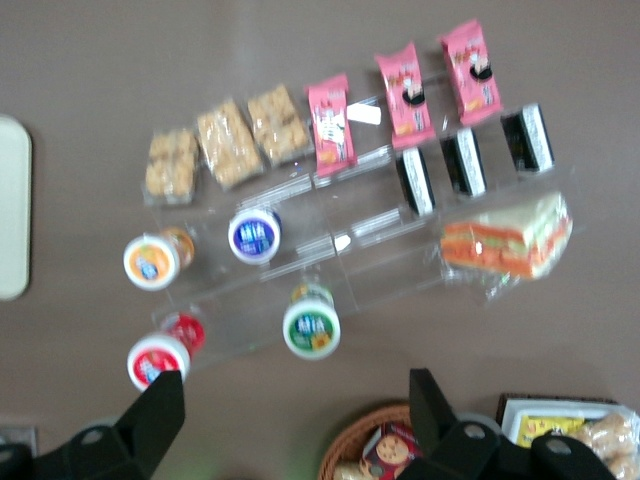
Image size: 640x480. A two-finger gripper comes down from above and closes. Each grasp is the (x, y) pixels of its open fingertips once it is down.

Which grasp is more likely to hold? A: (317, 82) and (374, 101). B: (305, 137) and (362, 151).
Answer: B

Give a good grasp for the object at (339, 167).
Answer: [[305, 131], [354, 125]]

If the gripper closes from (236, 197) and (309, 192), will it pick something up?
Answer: No

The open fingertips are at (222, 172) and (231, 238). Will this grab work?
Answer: No

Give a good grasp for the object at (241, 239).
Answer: [[234, 209], [281, 257]]

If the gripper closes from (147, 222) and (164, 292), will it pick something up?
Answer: Yes

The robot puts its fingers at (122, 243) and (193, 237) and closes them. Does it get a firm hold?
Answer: Yes

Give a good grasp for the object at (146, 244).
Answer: [[144, 228], [178, 287]]

